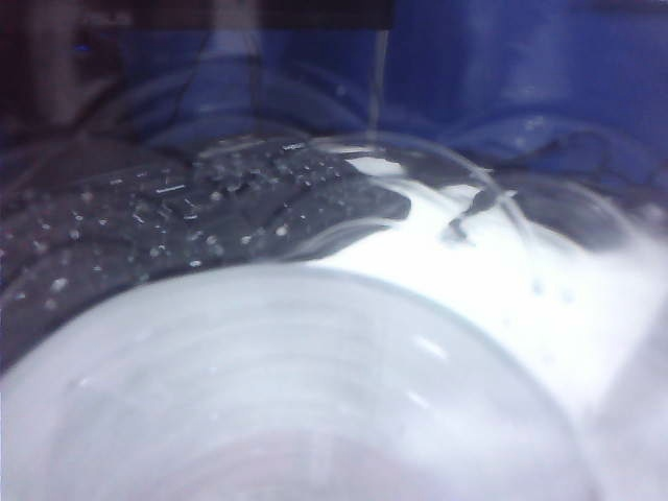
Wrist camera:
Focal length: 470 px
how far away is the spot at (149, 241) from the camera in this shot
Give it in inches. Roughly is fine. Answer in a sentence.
The estimated depth of the spot at (149, 241) from the camera is 11 in.
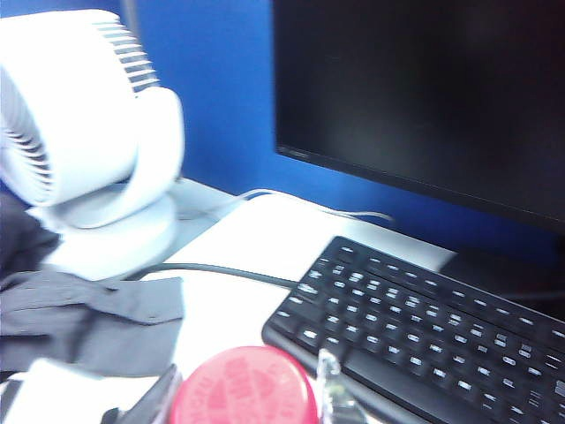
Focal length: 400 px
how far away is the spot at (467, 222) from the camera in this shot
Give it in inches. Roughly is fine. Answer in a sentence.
The estimated depth of the spot at (467, 222) from the camera is 19 in.
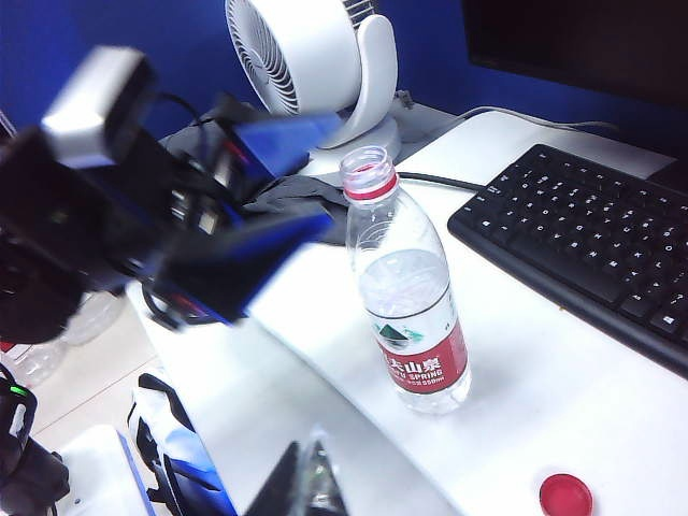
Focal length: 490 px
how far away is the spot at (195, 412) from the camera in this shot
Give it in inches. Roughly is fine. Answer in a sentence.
The estimated depth of the spot at (195, 412) from the camera is 20 in.
